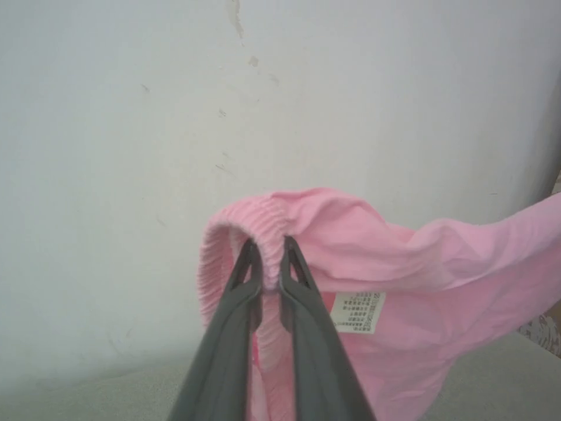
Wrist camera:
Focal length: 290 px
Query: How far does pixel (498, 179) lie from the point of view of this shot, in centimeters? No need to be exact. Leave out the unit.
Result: 80
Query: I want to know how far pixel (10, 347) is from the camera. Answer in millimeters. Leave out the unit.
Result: 496
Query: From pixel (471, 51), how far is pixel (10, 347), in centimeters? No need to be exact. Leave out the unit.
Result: 108
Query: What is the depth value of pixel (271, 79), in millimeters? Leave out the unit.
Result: 483
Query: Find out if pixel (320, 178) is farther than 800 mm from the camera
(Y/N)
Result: N
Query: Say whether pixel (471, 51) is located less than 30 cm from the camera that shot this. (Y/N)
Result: N
